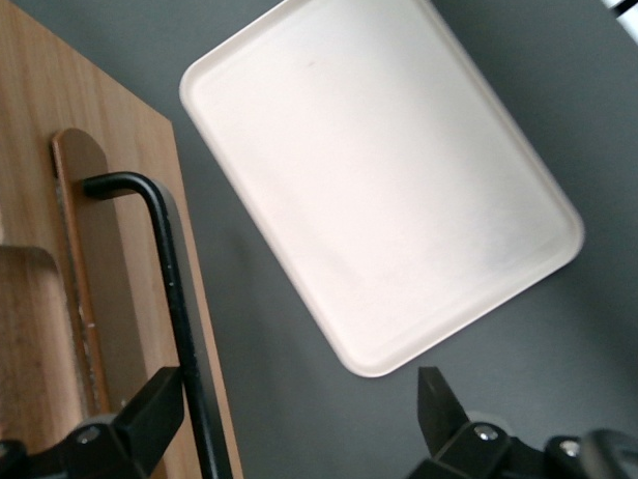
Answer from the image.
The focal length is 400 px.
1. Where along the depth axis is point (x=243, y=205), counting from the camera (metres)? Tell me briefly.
The camera sees point (x=243, y=205) at a depth of 0.431 m.
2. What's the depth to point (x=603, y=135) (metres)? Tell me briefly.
Point (x=603, y=135) lies at roughly 0.397 m from the camera.
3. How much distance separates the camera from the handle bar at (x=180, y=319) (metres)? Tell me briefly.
Looking through the camera, the handle bar at (x=180, y=319) is about 0.150 m away.
